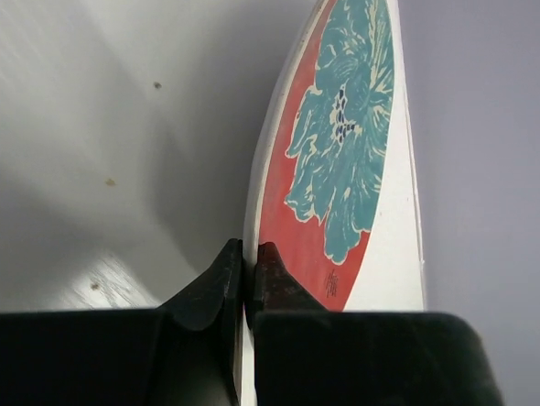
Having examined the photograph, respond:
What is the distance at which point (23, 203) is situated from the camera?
106 millimetres

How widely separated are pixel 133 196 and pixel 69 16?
0.203ft

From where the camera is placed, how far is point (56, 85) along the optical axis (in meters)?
0.108

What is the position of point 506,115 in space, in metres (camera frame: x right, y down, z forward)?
(0.243, -0.090, 0.367)

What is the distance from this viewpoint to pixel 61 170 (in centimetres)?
11.4

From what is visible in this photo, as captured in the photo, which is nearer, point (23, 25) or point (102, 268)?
point (23, 25)

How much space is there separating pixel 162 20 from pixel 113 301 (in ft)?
0.355

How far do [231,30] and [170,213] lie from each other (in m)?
0.086

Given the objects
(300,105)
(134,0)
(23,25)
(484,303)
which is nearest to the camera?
(23,25)

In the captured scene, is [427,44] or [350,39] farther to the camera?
[427,44]

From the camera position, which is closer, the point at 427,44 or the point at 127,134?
the point at 127,134

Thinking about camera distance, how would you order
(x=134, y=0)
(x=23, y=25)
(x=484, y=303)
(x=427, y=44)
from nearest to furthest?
(x=23, y=25)
(x=134, y=0)
(x=427, y=44)
(x=484, y=303)

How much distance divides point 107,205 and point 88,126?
0.093 feet

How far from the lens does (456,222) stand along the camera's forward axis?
20.26 inches

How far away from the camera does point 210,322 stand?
6.8cm

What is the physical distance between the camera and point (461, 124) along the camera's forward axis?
15.81 inches

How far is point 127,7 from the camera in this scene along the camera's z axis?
0.122 m

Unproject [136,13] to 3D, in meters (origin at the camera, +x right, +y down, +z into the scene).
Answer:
(-0.047, -0.066, 0.124)

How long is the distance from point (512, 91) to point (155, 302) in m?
0.375

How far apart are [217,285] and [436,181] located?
0.457 metres

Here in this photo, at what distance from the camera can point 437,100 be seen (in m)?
0.398

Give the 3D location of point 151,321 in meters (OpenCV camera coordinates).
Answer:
(-0.013, 0.013, 0.039)

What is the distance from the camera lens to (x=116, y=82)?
0.123 meters
